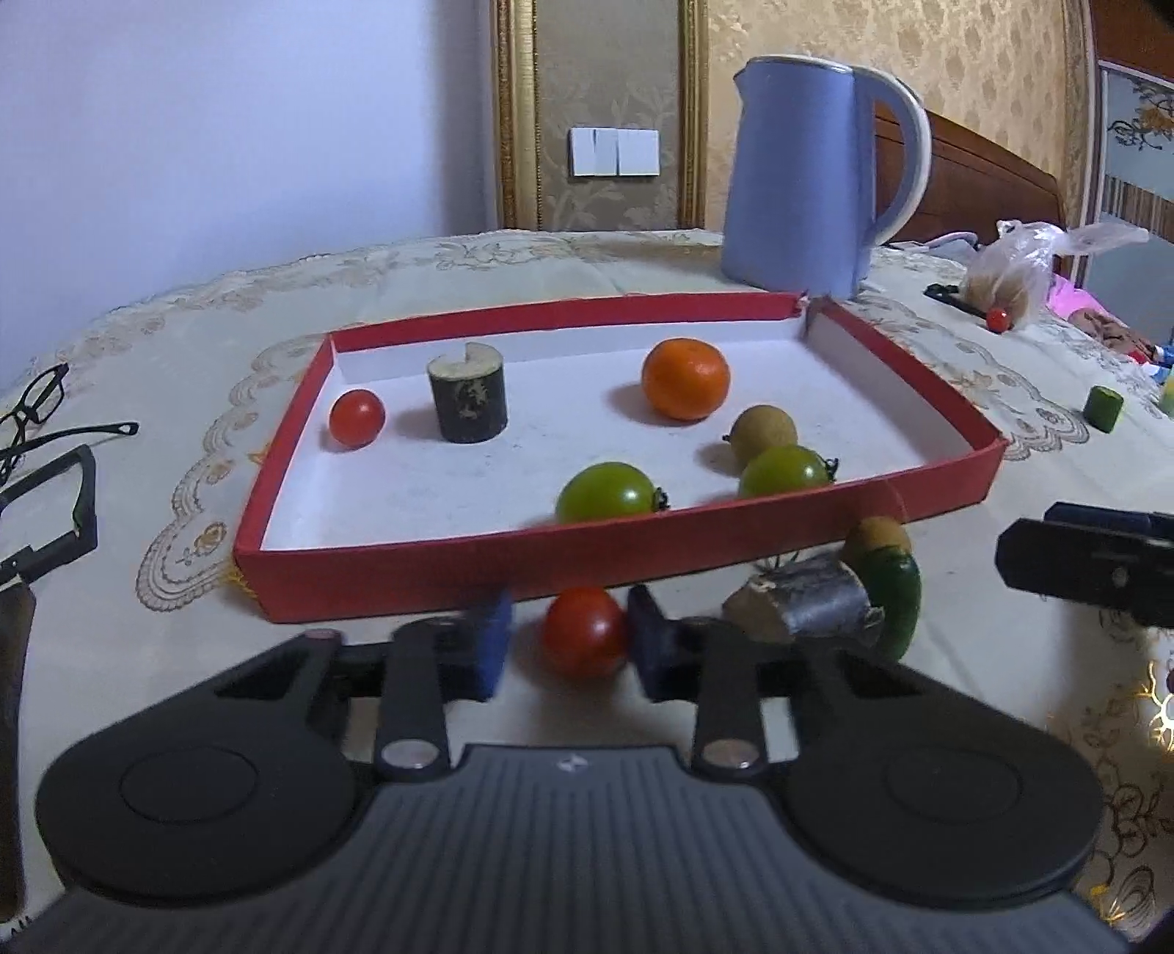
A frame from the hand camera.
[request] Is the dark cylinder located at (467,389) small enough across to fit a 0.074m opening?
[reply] yes
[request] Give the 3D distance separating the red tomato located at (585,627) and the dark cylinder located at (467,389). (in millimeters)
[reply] ~129mm
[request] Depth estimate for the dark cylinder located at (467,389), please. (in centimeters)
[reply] ~23.3cm
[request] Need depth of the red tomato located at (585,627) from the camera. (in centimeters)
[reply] ~14.0cm
